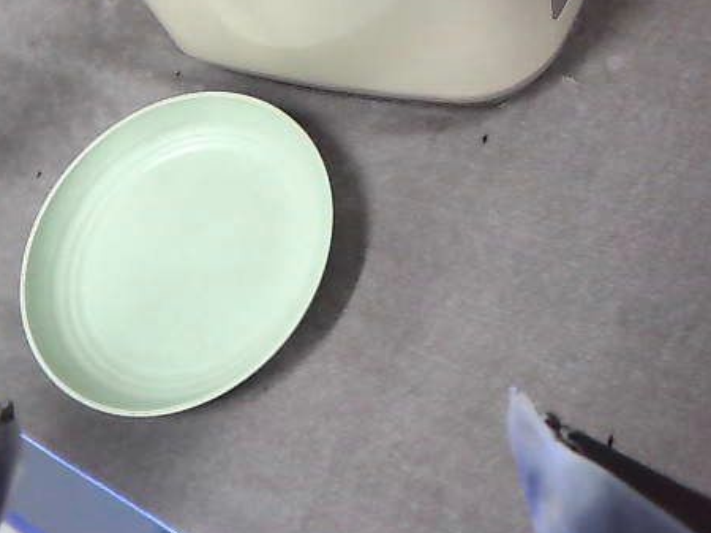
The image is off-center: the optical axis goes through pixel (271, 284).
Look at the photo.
Question: Relative to the camera, what is the 3D location of the toaster? Give three values in inches along the axes x right, y up, z forward.
Answer: (2.5, 4.9, 12.5)

